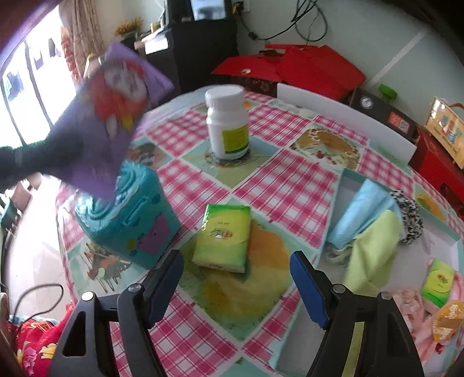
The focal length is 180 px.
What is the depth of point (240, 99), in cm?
19.4
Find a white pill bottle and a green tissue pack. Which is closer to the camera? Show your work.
White pill bottle: at (228, 122), depth ~ 21.0 cm
Green tissue pack: at (221, 237), depth ~ 16.3 cm
Compare the depths: 16.3 < 21.0
Closer to the camera: green tissue pack
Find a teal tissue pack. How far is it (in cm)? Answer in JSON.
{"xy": [130, 220], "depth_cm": 11.5}
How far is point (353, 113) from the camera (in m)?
0.316
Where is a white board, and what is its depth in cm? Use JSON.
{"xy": [345, 122], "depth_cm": 34.3}
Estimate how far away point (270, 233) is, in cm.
18.6
